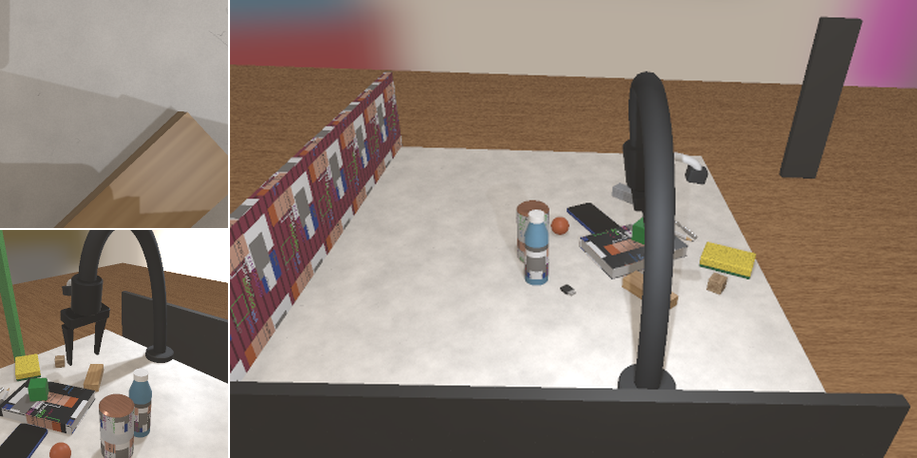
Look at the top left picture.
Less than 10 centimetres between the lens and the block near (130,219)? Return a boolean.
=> false
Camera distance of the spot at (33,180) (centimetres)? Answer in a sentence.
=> The camera sees the spot at (33,180) at a depth of 23.9 centimetres.
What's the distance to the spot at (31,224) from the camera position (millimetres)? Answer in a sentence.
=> Looking through the camera, the spot at (31,224) is about 240 millimetres away.
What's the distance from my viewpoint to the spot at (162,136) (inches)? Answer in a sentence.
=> Looking through the camera, the spot at (162,136) is about 8.7 inches away.
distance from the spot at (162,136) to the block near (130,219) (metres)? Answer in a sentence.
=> A string stretched from the spot at (162,136) to the block near (130,219) would measure 0.040 metres.
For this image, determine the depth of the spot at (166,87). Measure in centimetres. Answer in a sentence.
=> The camera is separated from the spot at (166,87) by 24.2 centimetres.
